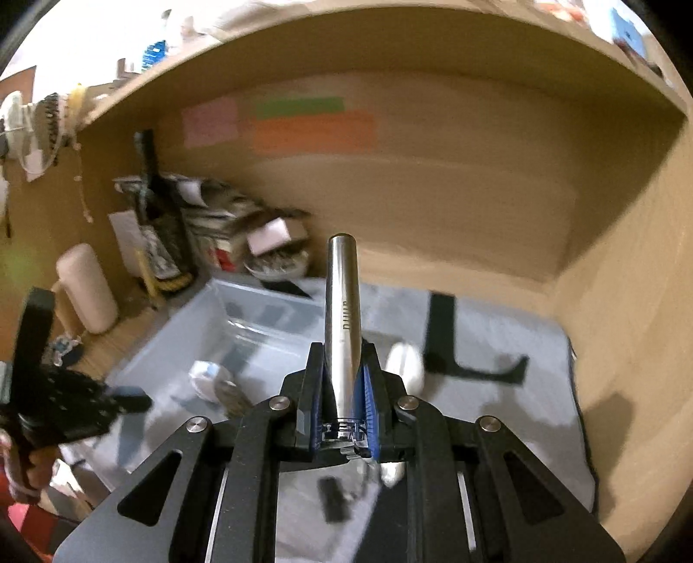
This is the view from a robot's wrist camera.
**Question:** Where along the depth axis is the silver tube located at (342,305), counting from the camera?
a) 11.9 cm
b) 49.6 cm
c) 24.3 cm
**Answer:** a

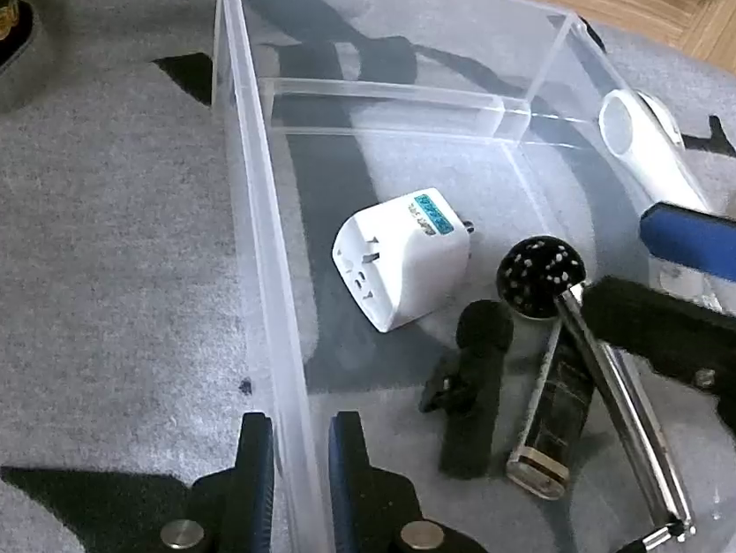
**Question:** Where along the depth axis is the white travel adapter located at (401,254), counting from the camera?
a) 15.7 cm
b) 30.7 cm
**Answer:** a

